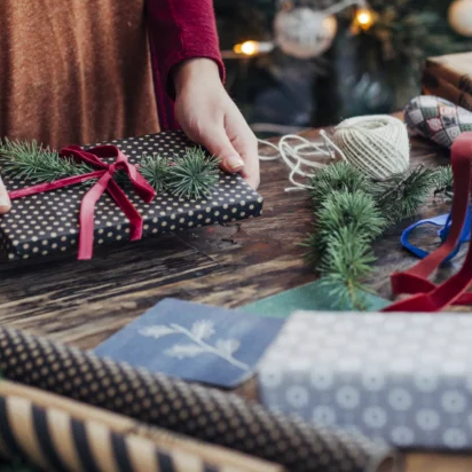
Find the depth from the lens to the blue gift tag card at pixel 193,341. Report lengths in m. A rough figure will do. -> 1.49 meters
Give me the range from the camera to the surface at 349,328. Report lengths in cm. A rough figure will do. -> 137 centimeters
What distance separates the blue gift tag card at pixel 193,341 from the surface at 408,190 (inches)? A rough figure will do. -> 14 inches
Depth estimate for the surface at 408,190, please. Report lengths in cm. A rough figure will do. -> 173 centimeters
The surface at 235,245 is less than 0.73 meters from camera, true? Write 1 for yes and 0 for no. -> 0
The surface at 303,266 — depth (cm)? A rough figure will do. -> 165 centimeters
